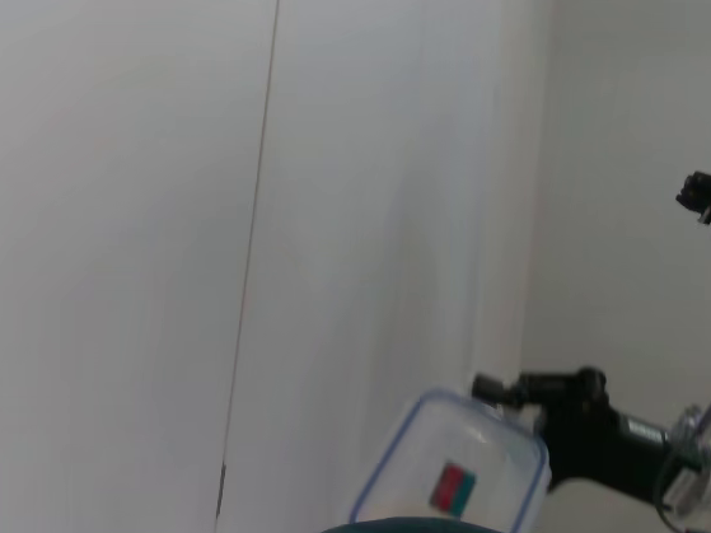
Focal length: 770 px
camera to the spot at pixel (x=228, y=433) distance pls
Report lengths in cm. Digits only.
66.5
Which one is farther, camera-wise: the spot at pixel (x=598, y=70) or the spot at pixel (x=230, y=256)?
spot at pixel (x=598, y=70)
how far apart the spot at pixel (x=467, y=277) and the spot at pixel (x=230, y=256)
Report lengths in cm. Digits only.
68.7
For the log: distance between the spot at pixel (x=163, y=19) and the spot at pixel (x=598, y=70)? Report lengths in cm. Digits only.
136.5
